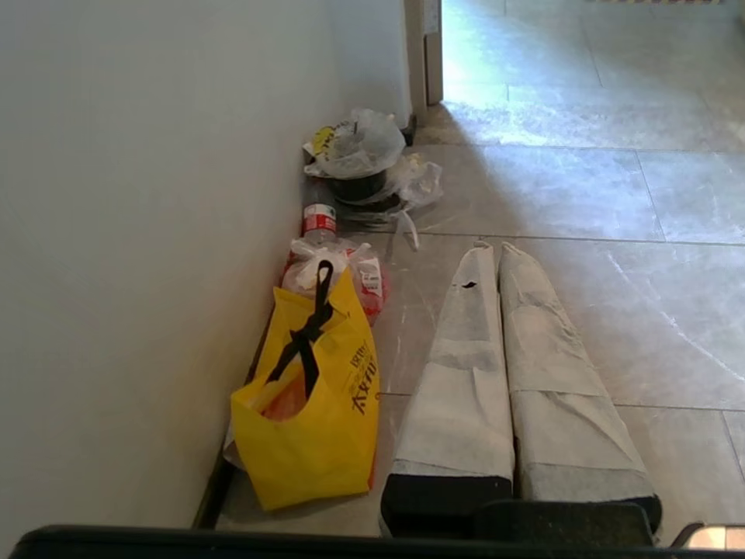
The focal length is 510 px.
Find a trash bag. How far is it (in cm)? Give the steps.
Location: (358, 146)
Edge pixels: (312, 144), (404, 144)
Size in the image = 404 − 312 = 92 px
Real size ≈ 19.5 cm
Distance = focal length × real size ÷ size in the image = 510 × 19.5 ÷ 92 = 108.1 cm
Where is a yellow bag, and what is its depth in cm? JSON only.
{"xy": [307, 453], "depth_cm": 60.0}
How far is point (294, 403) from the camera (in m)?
0.633
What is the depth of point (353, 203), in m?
1.073
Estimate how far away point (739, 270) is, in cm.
105.7
